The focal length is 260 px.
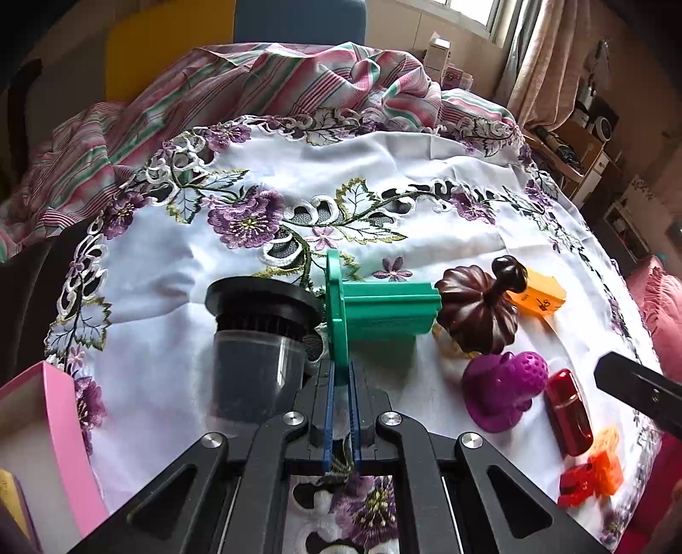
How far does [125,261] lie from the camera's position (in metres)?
0.153

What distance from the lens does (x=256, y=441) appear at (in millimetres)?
66

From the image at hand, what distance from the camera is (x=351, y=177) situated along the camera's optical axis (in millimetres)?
238

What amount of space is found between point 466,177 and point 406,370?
0.257 metres

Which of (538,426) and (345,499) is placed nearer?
(345,499)

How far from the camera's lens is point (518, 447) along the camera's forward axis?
0.122 meters

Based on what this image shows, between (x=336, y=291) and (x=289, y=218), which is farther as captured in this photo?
(x=289, y=218)

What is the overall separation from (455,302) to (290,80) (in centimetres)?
36.1

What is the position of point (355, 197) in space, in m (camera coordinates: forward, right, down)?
(0.224, 0.015, -0.090)

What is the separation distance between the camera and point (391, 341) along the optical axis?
0.155 meters

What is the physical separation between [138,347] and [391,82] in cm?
50.1

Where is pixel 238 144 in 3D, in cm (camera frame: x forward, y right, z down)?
(24.1, -11.3, -17.2)

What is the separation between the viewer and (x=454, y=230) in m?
0.218

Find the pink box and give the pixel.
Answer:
(64,426)

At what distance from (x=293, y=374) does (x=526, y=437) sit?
161 mm

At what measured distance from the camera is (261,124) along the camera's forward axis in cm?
27.0

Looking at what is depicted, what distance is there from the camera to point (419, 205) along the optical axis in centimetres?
22.9

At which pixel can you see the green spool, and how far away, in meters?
(384, 313), 0.131 meters
